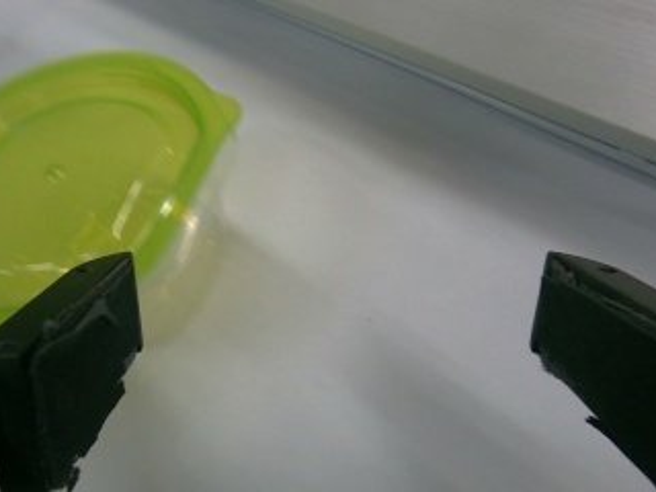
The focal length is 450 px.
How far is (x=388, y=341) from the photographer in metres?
0.15

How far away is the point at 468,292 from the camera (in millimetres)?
160

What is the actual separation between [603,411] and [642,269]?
10.1 centimetres

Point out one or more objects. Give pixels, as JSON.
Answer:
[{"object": "tub", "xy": [48, 195]}]

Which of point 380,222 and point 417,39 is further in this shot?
point 417,39

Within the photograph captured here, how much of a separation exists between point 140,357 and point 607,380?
0.14 metres

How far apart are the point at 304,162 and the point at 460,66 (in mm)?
78

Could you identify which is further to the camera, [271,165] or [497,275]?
[271,165]

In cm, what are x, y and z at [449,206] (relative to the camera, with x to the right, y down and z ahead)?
(4.7, -1.6, 17.9)

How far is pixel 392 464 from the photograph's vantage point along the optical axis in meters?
0.14

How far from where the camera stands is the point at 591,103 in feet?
0.58

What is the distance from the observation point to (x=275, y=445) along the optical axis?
142 millimetres

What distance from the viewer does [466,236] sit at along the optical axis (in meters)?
0.17

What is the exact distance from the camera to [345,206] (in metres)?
0.18

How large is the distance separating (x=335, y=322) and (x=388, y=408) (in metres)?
0.03

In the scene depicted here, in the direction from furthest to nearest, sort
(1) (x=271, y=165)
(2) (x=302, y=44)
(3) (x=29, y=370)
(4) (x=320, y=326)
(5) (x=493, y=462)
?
(2) (x=302, y=44) → (1) (x=271, y=165) → (4) (x=320, y=326) → (5) (x=493, y=462) → (3) (x=29, y=370)

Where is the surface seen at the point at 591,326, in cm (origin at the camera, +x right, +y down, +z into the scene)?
(4.6, 1.4, 8.1)

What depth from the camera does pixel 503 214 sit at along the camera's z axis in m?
0.17
